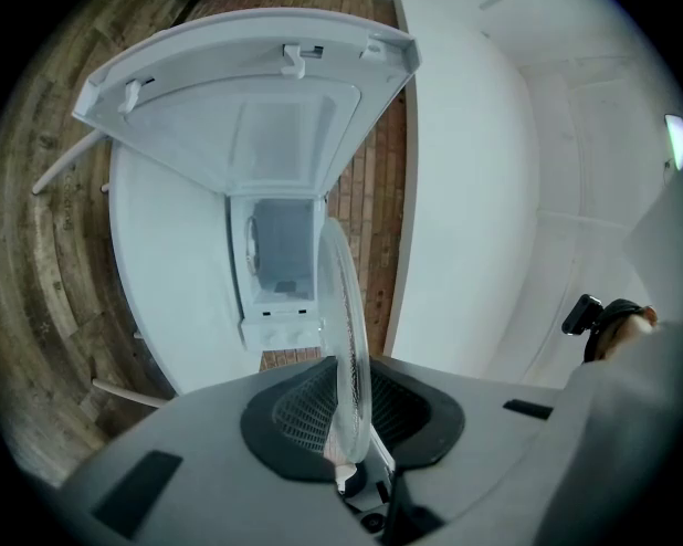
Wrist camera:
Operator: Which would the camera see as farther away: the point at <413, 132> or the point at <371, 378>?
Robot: The point at <413, 132>
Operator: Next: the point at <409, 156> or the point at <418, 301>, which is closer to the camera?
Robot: The point at <409, 156>
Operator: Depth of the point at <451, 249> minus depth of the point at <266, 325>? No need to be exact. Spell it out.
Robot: Thirty-seven centimetres
